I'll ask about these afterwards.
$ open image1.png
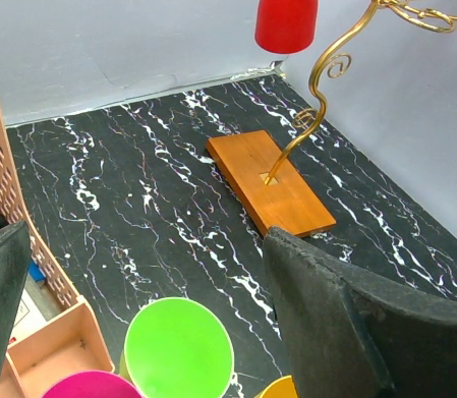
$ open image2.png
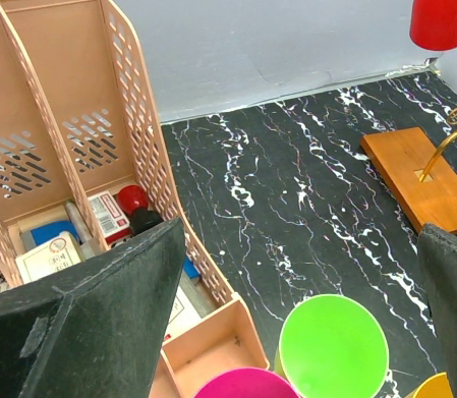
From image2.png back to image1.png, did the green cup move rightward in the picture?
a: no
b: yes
a
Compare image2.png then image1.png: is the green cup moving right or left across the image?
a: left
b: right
a
